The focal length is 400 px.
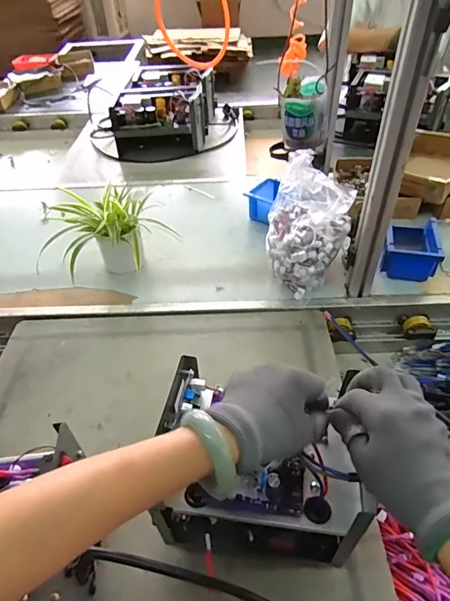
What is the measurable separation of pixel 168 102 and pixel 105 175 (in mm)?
308

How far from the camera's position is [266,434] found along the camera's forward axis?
0.32 metres

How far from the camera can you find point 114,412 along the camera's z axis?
641 mm

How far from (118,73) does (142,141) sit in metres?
1.09

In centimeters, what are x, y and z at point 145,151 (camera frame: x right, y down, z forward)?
(-25.9, -48.5, 130.4)

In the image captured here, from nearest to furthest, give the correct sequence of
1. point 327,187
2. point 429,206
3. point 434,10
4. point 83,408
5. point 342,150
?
point 434,10 → point 83,408 → point 327,187 → point 429,206 → point 342,150

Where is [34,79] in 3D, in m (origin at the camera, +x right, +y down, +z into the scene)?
(-0.873, -1.012, 1.834)

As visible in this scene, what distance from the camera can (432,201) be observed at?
912mm

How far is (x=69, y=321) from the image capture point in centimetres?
77.6

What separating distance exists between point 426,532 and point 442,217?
0.83m

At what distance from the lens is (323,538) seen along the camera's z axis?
47.5 cm

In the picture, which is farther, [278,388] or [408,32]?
[408,32]

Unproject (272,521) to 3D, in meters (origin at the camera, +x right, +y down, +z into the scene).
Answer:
(0.047, 0.217, 0.394)

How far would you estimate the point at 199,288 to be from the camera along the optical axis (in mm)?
825

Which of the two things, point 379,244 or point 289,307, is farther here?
point 289,307

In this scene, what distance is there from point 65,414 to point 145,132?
0.95 meters

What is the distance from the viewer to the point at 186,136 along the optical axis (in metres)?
1.27

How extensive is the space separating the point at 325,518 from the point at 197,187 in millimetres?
960

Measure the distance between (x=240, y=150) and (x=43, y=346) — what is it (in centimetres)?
90.3

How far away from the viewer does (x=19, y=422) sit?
629mm

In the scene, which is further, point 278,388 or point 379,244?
point 379,244

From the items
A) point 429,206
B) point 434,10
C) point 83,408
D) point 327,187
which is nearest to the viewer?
point 434,10

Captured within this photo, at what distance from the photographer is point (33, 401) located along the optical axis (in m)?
0.66
